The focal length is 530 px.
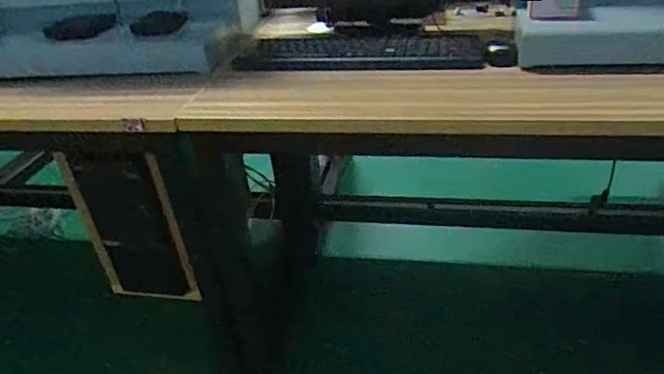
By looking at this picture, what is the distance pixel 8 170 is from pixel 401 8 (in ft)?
6.37

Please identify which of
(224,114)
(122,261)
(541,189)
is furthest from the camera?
(541,189)

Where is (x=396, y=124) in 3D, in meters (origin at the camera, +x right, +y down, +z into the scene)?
(0.101, -0.099, 0.831)

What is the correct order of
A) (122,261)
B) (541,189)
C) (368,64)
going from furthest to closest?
(541,189) → (122,261) → (368,64)

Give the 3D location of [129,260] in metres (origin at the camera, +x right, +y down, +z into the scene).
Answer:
(-0.460, 0.166, 1.195)

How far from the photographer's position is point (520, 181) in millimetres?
1735

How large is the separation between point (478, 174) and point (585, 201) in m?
0.35

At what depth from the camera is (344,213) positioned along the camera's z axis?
1825 millimetres

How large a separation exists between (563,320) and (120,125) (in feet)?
3.62

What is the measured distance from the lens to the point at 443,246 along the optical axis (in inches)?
71.01

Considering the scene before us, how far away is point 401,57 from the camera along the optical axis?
3.331 ft

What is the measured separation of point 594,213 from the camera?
1.65 metres

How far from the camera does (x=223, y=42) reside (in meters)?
1.14

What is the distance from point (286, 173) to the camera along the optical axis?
1.62 meters

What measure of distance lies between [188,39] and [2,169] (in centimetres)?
159.5

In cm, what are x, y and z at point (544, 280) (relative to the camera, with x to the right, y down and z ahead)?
(54.5, 23.9, 135.1)

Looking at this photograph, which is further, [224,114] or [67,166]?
[67,166]

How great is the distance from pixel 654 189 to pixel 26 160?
250.2cm

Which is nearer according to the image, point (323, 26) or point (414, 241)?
point (323, 26)

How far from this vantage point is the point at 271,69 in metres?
1.06

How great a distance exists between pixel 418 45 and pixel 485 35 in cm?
14.7

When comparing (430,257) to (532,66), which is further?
(430,257)

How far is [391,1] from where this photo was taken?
124.8 centimetres
